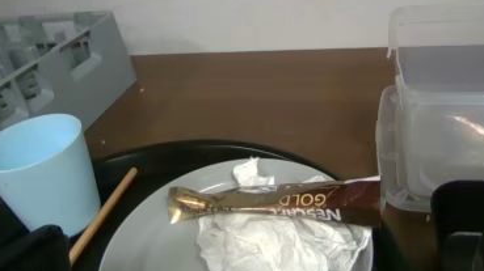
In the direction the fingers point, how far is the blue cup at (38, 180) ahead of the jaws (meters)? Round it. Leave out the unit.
0.18
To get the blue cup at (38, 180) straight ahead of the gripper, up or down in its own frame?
down
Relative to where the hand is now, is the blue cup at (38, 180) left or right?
left
